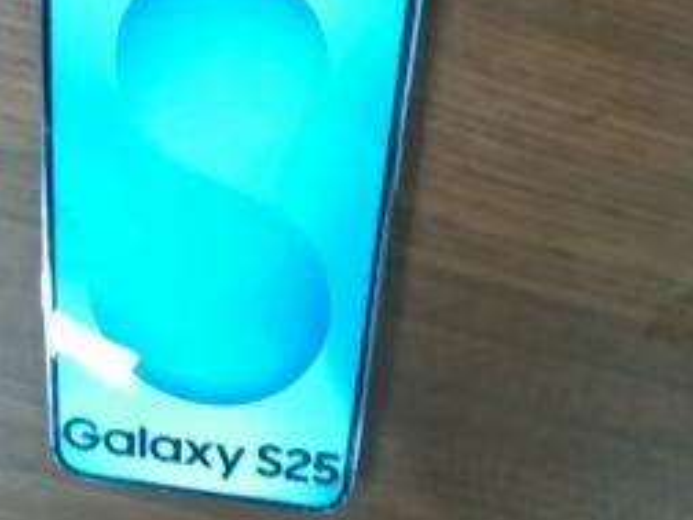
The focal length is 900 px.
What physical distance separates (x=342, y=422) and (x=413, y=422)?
0.019 metres

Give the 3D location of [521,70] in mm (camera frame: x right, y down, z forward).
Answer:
(34, -37, 173)

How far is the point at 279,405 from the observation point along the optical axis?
0.196 m

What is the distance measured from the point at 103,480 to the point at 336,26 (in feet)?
0.410

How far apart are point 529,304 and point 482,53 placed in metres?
0.055

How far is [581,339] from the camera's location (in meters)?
0.195

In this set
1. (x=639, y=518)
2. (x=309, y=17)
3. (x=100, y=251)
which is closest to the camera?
(x=309, y=17)

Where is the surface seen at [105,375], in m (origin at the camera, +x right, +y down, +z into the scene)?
(-0.053, 0.025, 0.198)

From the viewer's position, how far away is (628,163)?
0.589ft

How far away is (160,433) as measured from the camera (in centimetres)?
20.2

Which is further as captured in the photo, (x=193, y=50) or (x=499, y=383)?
(x=499, y=383)

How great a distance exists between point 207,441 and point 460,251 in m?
0.071

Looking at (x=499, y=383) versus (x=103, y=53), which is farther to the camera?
(x=499, y=383)

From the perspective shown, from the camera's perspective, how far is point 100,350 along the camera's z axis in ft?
0.641

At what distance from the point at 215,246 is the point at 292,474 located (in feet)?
0.187

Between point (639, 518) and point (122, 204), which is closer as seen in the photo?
point (122, 204)

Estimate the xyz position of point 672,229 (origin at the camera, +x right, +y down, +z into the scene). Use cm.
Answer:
(6.7, -0.6, 18.4)

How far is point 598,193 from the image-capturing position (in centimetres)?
18.2

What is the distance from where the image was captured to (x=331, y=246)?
182 millimetres

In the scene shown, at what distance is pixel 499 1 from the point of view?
0.554 feet

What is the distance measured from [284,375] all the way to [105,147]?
6.1 cm

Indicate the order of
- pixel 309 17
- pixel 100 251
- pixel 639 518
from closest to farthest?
pixel 309 17 < pixel 100 251 < pixel 639 518

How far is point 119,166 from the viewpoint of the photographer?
7.00 inches
